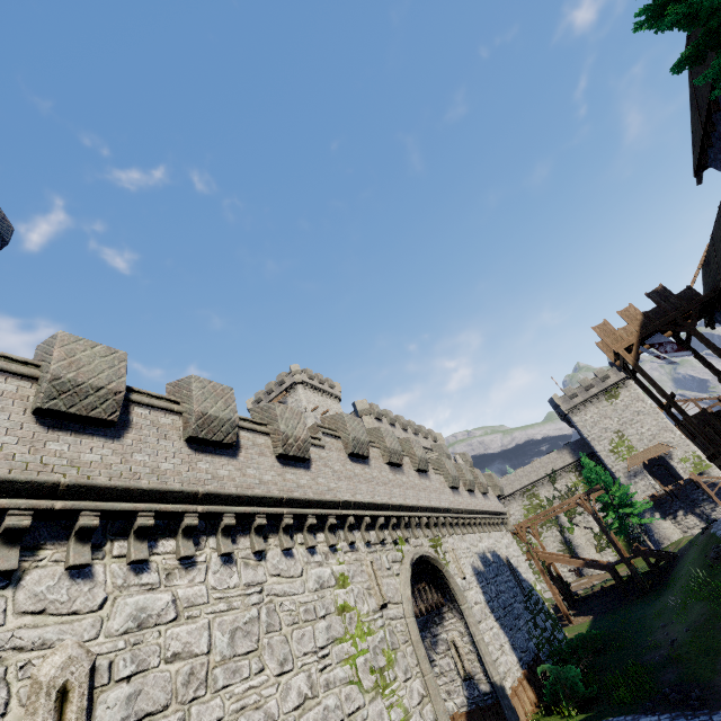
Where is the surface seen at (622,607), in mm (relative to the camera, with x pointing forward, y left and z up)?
(26859, -19515, -18424)

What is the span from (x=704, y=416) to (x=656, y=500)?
34609 millimetres

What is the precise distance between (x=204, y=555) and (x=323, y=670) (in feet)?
13.6

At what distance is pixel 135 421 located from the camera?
26.8 ft

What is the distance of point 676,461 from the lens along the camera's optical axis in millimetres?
47000

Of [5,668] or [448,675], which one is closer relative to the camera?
[5,668]

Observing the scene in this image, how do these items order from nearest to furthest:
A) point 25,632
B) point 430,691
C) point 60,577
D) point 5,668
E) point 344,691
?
point 5,668
point 25,632
point 60,577
point 344,691
point 430,691

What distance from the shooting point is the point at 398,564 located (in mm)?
13758

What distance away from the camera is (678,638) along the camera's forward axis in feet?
48.1

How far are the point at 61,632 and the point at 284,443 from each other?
632 centimetres

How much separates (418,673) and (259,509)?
748 centimetres

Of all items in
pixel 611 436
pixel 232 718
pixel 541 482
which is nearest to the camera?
pixel 232 718

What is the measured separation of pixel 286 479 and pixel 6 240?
16.4m

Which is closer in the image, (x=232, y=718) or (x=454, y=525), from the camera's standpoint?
(x=232, y=718)

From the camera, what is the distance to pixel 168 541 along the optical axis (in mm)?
7711

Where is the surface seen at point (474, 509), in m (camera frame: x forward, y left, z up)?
(22.94, -7.28, -9.50)

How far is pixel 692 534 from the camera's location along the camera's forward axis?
43.8 metres

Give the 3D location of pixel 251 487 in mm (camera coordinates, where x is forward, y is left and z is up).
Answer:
(9727, 2933, -3419)

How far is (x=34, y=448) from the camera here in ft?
20.9

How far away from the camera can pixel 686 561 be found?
24.0m

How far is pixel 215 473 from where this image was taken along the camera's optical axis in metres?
9.06

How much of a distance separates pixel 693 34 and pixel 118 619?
36.0 metres

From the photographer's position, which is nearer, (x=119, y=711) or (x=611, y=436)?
(x=119, y=711)
